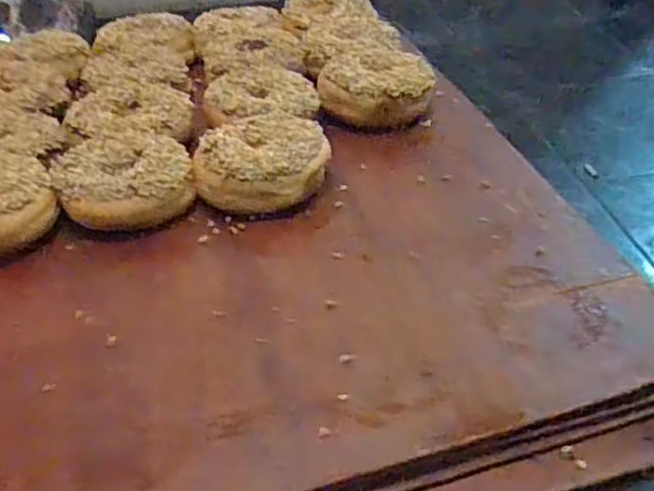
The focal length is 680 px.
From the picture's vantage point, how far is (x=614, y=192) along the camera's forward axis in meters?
1.310

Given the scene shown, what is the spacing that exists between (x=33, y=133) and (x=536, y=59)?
160.3 cm

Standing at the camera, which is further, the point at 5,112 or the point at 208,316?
the point at 5,112

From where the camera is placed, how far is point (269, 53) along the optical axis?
2.097 feet

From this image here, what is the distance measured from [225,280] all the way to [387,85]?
23.1 centimetres

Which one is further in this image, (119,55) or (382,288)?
(119,55)

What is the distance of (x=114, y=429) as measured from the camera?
0.355 metres

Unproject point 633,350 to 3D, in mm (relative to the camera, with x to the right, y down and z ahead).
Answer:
(170, 58, 367)

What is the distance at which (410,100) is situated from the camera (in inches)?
22.08

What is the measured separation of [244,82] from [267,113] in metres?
0.066

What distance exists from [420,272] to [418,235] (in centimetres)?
3.7

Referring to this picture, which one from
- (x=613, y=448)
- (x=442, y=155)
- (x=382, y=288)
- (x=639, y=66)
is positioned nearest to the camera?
(x=613, y=448)

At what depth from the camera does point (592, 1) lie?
6.918ft

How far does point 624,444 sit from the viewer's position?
0.344 metres

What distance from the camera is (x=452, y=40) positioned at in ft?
6.680

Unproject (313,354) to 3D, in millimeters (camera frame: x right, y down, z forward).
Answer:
(-8, 61, 380)

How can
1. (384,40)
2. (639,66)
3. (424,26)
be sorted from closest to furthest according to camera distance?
1. (384,40)
2. (639,66)
3. (424,26)

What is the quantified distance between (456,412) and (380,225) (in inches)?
6.29

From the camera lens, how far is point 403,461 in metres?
0.327

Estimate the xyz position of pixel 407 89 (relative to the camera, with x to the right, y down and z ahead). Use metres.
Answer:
(0.067, -0.130, 0.559)

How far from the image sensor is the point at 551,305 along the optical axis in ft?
1.334

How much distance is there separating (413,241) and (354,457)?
0.173 m

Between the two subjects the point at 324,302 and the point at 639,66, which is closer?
the point at 324,302
